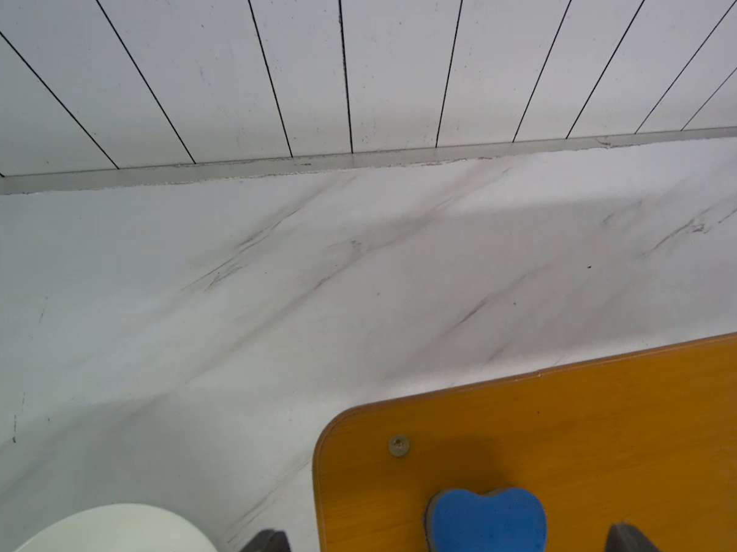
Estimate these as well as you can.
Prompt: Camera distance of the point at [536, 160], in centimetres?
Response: ~36.3 cm.

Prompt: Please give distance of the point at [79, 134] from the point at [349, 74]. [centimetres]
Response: ~20.0 cm.

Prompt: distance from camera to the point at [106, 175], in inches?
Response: ~14.4 in.

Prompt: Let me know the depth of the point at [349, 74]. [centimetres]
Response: ~30.1 cm.

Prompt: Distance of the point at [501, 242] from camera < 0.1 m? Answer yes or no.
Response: No.

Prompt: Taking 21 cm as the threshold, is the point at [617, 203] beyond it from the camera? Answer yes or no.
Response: Yes.

